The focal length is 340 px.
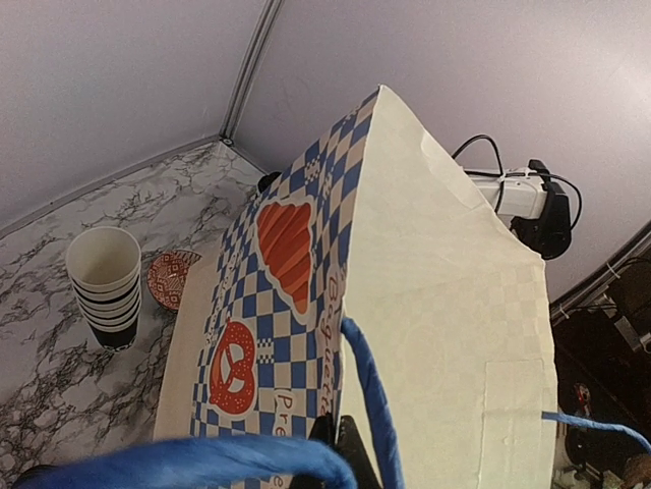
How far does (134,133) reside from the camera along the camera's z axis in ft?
2.123

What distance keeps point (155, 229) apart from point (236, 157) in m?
0.348

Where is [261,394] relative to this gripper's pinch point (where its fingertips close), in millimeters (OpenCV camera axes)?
(-31, 7, 42)

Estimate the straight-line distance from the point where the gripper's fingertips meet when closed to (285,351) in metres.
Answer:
0.046

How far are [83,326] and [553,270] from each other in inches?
37.97

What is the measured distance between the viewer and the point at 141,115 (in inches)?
24.85

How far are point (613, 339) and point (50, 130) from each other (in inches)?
52.82

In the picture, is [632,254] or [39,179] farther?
[632,254]

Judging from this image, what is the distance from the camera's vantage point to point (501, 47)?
54.9 centimetres

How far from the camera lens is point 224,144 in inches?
36.21

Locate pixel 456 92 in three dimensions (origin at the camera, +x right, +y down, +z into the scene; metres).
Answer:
(0.262, -0.336, 0.642)

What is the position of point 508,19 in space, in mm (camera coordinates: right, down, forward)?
(349, -458, 513)

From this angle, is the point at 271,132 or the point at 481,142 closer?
the point at 481,142

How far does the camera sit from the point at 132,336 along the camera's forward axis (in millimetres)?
428

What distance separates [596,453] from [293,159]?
118.0cm

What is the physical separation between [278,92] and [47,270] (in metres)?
0.686

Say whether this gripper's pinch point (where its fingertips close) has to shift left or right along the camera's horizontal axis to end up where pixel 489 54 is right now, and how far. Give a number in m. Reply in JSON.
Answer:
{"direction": "right", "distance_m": 0.318}

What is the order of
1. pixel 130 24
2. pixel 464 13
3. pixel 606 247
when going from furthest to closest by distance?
pixel 606 247 → pixel 464 13 → pixel 130 24

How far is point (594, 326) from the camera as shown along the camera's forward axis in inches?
26.98

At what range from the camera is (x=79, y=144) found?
0.527m

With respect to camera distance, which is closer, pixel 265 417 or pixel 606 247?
pixel 265 417

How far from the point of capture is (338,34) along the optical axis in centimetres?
68.8

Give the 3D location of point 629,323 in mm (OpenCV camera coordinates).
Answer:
(750, 182, 631)

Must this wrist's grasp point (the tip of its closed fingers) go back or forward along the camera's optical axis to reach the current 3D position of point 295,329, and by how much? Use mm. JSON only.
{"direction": "forward", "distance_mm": 39}

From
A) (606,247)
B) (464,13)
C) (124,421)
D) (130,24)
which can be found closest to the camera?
(124,421)

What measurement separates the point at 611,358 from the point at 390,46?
0.989 metres

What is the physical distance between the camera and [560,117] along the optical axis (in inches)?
21.92
